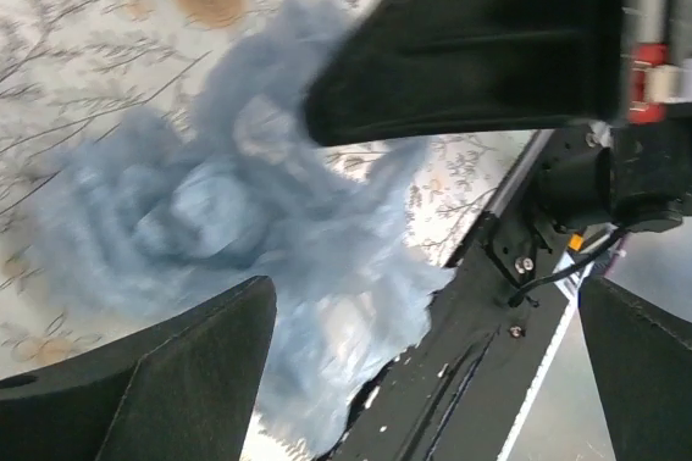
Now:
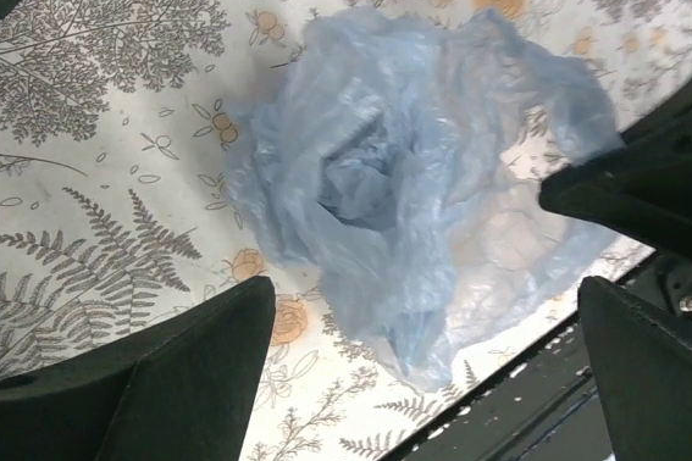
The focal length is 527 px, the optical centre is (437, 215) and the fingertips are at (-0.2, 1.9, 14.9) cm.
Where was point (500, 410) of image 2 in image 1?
[367, 450]
